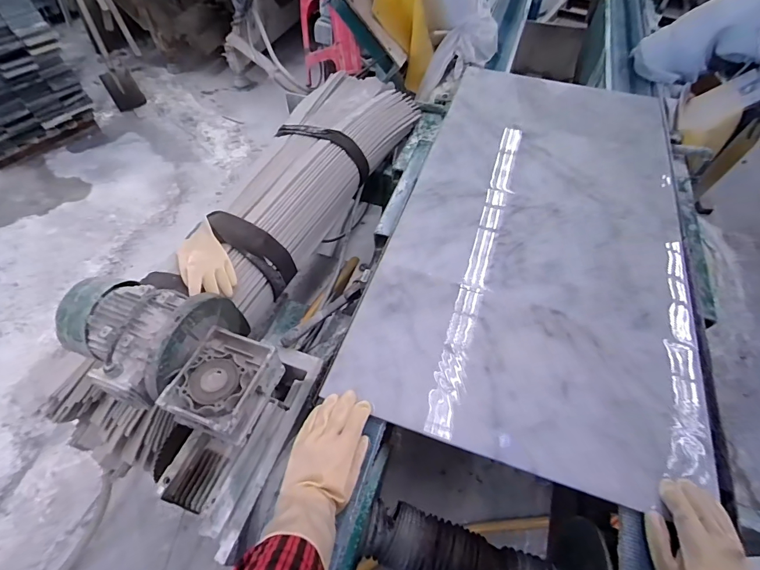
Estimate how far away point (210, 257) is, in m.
0.889
